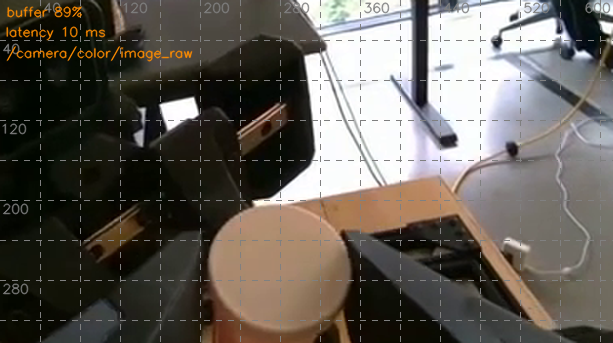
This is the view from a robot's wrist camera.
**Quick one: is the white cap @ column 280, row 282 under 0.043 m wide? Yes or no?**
Yes

